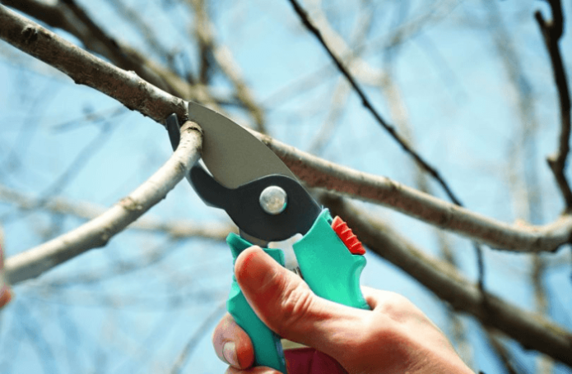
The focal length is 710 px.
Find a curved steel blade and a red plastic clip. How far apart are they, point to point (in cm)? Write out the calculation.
Curved steel blade: at (233, 150), depth: about 30.2 cm
Red plastic clip: at (347, 236), depth: about 31.1 cm
Gap in the image plane: about 6.2 cm
Depth gap = 31.1 - 30.2 = 0.9 cm
Straight-line distance = sqrt(gap in the image plane^2 + depth gap^2) = sqrt(6.2^2 + 0.9^2) = 6.3 cm
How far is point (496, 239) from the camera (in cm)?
41.6
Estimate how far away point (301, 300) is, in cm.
29.1
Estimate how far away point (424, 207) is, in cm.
39.0
